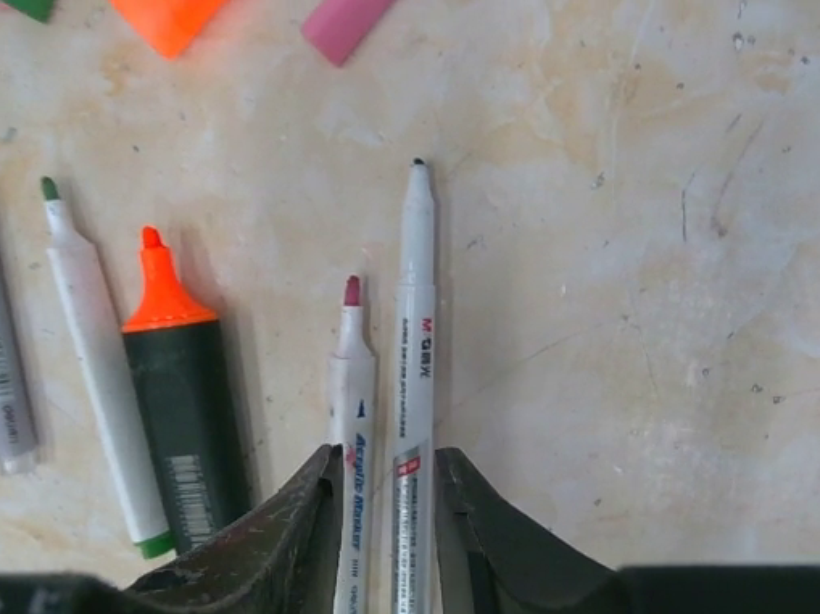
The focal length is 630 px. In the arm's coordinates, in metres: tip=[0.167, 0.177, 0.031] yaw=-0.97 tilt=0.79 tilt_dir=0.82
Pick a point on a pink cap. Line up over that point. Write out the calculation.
Pink cap: at (352, 8)
Where the gripper would land: (409, 442)
Error right in the image: about -0.014 m
Error up in the image: about 0.108 m
Image right, in the arm's axes = (cos(yaw), sin(yaw)) = (cos(-0.97), sin(-0.97)) = (0.565, -0.825)
Image up, in the arm's axes = (-sin(yaw), cos(yaw)) = (0.825, 0.565)
Move = error right * image right + error up * image up = -0.014 * (0.565, -0.825) + 0.108 * (0.825, 0.565) = (0.081, 0.073) m
Target = tip + move = (0.167, 0.177) + (0.081, 0.073) = (0.248, 0.250) m
Length of the move = sqrt(0.081^2 + 0.073^2) = 0.109 m
Already lined up (within 0.02 m)? 0.109 >= 0.02, so no
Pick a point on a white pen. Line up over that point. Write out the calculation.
White pen: at (416, 290)
Where the gripper would land: (409, 442)
Error right in the image: about 0.001 m
Error up in the image: about 0.040 m
Image right, in the arm's axes = (cos(yaw), sin(yaw)) = (cos(-0.97), sin(-0.97)) = (0.565, -0.825)
Image up, in the arm's axes = (-sin(yaw), cos(yaw)) = (0.825, 0.565)
Move = error right * image right + error up * image up = 0.001 * (0.565, -0.825) + 0.040 * (0.825, 0.565) = (0.034, 0.022) m
Target = tip + move = (0.167, 0.177) + (0.034, 0.022) = (0.201, 0.199) m
Length of the move = sqrt(0.034^2 + 0.022^2) = 0.040 m
Already lined up (within 0.02 m)? 0.040 >= 0.02, so no
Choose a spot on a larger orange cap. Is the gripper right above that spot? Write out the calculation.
Larger orange cap: at (169, 307)
Where the gripper would land: (409, 442)
Error right in the image: about -0.063 m
Error up in the image: about 0.036 m
Image right, in the arm's axes = (cos(yaw), sin(yaw)) = (cos(-0.97), sin(-0.97)) = (0.565, -0.825)
Image up, in the arm's axes = (-sin(yaw), cos(yaw)) = (0.825, 0.565)
Move = error right * image right + error up * image up = -0.063 * (0.565, -0.825) + 0.036 * (0.825, 0.565) = (-0.006, 0.072) m
Target = tip + move = (0.167, 0.177) + (-0.006, 0.072) = (0.161, 0.249) m
Length of the move = sqrt((-0.006)^2 + 0.072^2) = 0.072 m
Lined up (within 0.02 m)? 0.072 >= 0.02, so no
